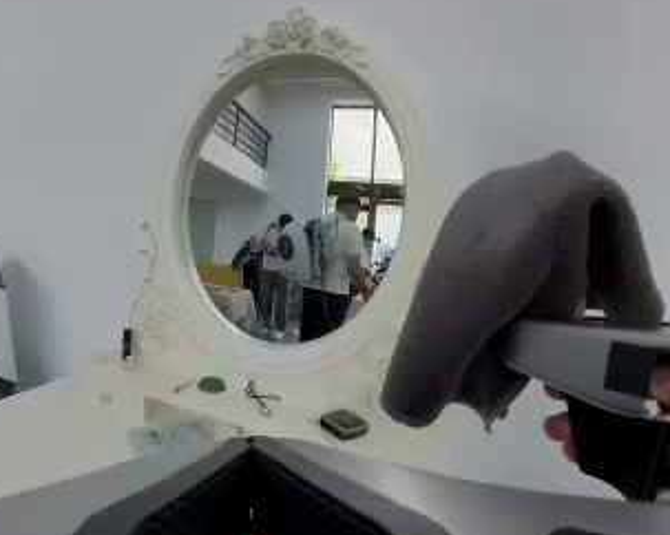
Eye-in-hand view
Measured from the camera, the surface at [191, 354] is 0.645 m away.
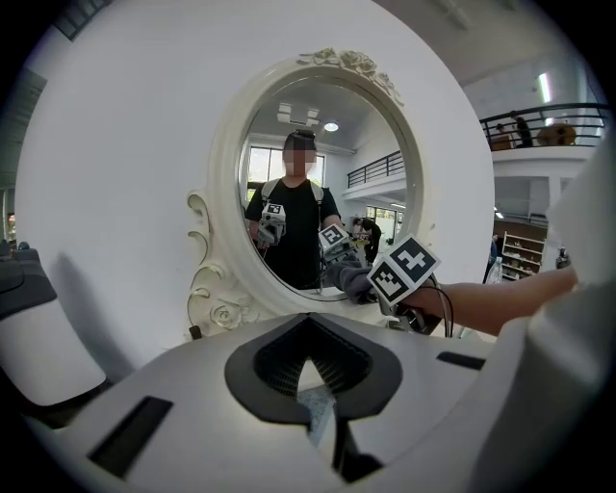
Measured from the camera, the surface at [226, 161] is 0.204 m away.
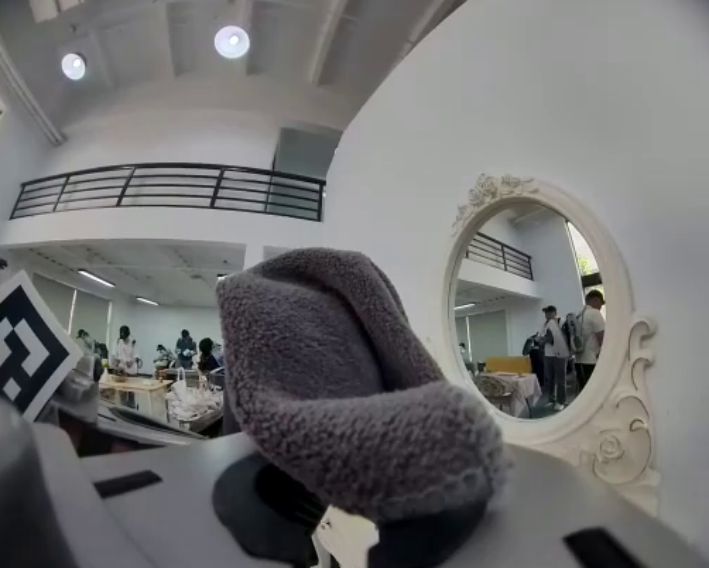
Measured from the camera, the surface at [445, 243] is 0.691 m away.
